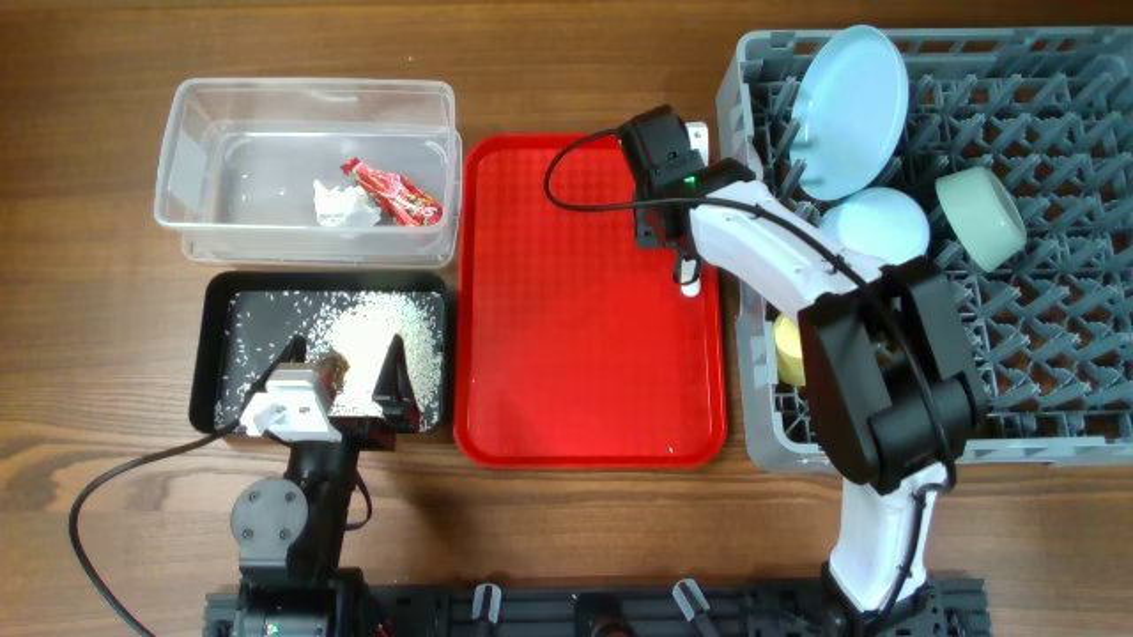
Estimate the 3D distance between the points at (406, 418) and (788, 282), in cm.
34.7
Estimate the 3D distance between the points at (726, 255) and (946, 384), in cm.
19.5
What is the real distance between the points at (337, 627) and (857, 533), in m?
0.410
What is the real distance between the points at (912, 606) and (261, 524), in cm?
53.2
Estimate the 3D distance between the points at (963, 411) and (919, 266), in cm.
9.6
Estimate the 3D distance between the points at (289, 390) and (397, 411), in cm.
12.7
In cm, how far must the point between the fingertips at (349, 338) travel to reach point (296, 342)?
4.9
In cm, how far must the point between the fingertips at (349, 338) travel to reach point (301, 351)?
5.0
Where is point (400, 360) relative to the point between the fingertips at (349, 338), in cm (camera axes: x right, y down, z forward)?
5.1, 1.9, -1.3
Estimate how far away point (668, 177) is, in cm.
72.8
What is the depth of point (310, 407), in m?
0.693
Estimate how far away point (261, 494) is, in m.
0.597
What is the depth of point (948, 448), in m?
0.526
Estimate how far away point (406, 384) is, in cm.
74.0
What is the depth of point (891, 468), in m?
0.511
